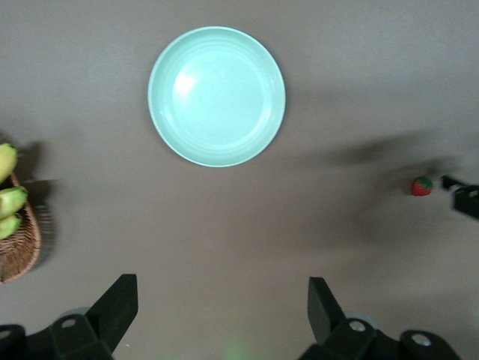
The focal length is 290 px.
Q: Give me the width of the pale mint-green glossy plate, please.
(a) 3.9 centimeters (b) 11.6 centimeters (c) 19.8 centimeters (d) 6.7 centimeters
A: (c)
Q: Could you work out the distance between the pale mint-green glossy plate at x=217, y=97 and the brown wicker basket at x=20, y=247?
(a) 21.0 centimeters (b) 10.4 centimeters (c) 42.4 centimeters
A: (c)
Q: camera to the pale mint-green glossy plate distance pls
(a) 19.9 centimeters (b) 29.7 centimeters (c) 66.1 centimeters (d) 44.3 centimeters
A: (d)
